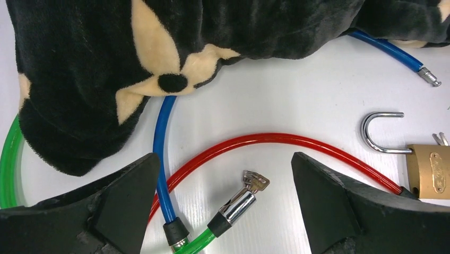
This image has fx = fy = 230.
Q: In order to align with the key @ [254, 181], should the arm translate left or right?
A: Right
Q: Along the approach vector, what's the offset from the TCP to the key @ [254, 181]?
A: 3.9 cm
